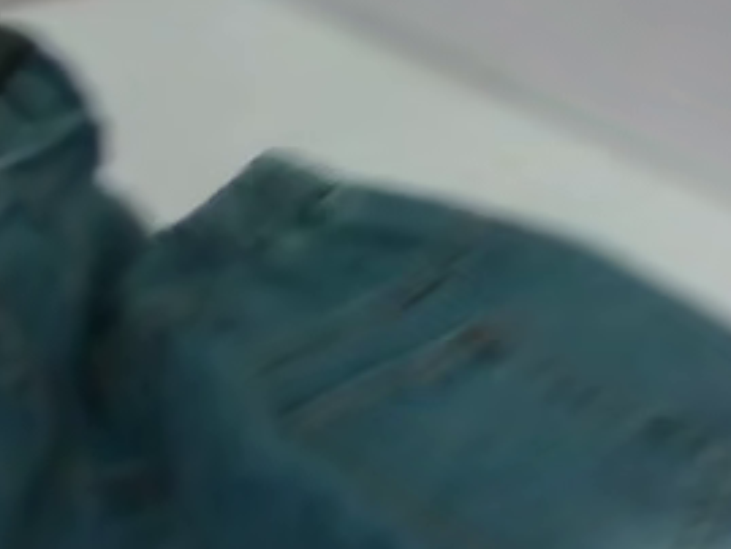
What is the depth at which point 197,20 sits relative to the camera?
0.821 meters

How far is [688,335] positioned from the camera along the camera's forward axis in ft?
1.688

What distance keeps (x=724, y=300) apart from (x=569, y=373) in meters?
0.069

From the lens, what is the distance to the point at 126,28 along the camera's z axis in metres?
0.818

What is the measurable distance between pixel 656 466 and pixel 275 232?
183 mm

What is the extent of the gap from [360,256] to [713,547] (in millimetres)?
186

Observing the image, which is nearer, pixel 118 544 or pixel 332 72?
pixel 118 544

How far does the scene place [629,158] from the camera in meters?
0.639

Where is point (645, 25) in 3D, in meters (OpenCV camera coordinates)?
(0.106, -0.094, 0.620)

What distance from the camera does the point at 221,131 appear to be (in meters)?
0.694

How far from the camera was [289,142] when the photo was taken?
0.679 meters

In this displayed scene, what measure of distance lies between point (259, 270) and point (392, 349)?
6.7 cm

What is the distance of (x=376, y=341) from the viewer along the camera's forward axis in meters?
0.527

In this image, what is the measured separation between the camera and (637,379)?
49.6 centimetres

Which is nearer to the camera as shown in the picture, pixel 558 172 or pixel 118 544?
pixel 118 544

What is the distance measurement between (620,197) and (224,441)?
0.211 meters

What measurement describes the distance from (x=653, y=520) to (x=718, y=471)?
28 mm

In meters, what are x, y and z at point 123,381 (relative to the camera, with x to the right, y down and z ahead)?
(-0.073, 0.032, 0.499)

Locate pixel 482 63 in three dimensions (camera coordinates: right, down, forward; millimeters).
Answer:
(51, -92, 715)

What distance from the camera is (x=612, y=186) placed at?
617 millimetres
